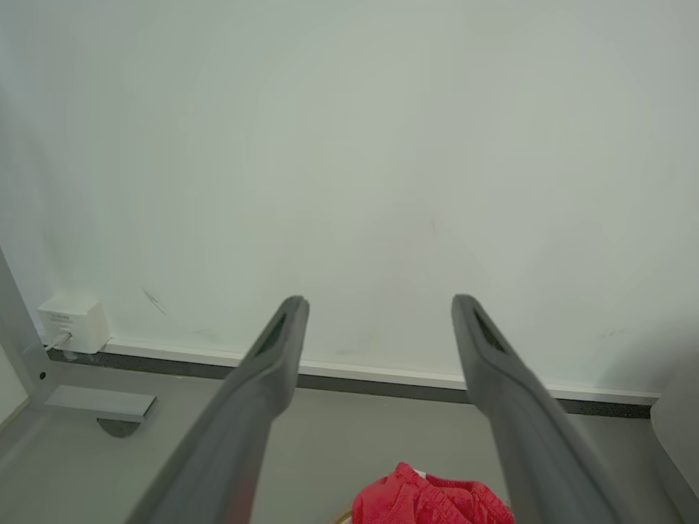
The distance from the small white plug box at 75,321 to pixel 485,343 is 741 mm.
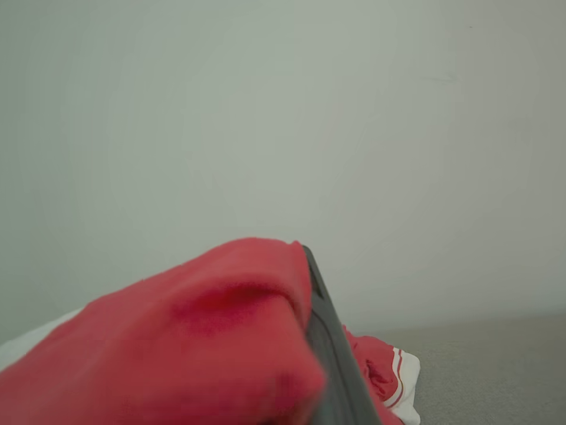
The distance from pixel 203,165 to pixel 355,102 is 331 mm.
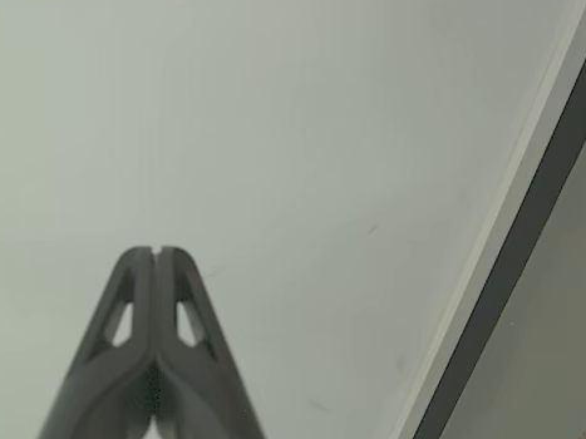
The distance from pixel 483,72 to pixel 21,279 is 510 mm.
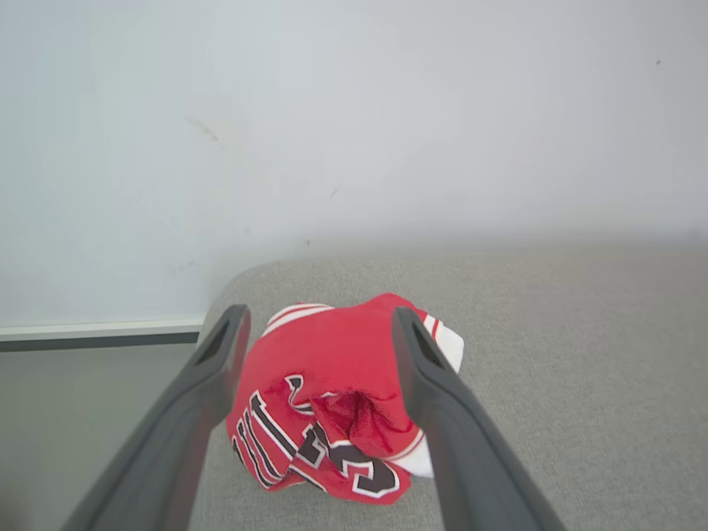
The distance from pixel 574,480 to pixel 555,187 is 361 mm.
